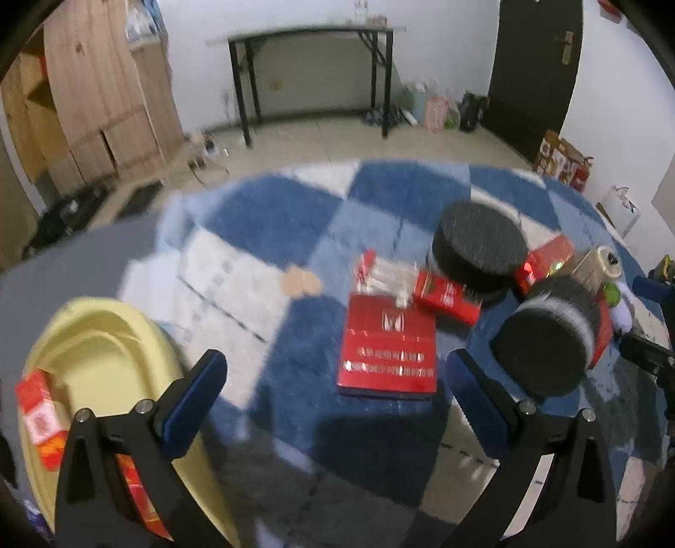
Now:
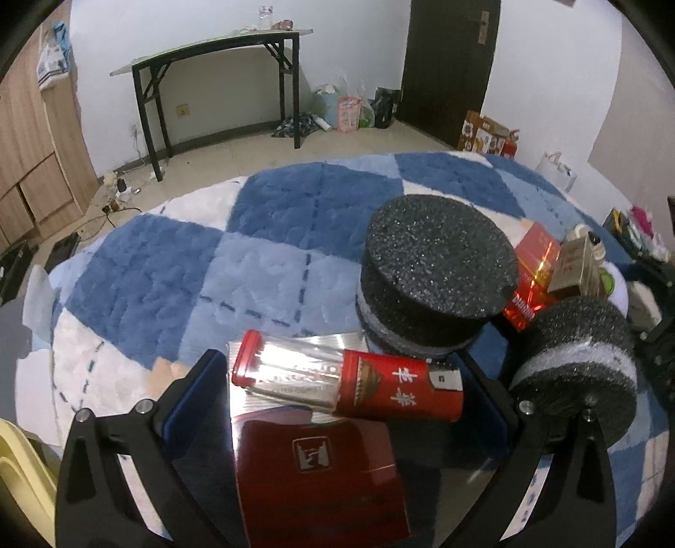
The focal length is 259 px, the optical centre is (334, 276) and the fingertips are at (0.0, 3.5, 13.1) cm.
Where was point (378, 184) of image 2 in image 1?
[453, 187]
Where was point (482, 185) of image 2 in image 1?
[532, 201]
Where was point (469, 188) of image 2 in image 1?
[520, 201]
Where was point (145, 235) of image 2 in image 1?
[279, 189]
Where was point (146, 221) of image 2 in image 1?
[280, 180]
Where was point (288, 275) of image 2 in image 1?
[387, 231]
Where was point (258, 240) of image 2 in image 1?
[368, 207]
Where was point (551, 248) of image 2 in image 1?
[569, 254]
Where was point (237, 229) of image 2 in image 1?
[354, 197]
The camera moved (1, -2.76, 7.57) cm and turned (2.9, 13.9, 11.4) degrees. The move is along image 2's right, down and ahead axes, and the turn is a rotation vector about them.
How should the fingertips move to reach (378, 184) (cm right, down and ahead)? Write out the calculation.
Match in image 1: (453, 187)
Lens distortion: too large to triangulate
Depth by eye: about 19.0 cm
Right of the camera: about 3.5 cm
Down from the camera: about -7.1 cm
From the fingertips = (right, down, depth) - fingertips = (3.5, -7.1, 19.0) - (0.0, 3.5, 13.1) = (3.5, -10.6, 5.9) cm
Would the fingertips close on that exact spot? no
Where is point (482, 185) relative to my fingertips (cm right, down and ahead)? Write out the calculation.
Match in image 1: (532, 201)
Lens distortion: too large to triangulate
Depth by eye: about 21.1 cm
Right of the camera: about 14.5 cm
Down from the camera: about -8.9 cm
From the fingertips = (right, down, depth) - fingertips = (14.5, -8.9, 21.1) - (0.0, 3.5, 13.1) = (14.5, -12.4, 8.0) cm
Would the fingertips close on that exact spot? no
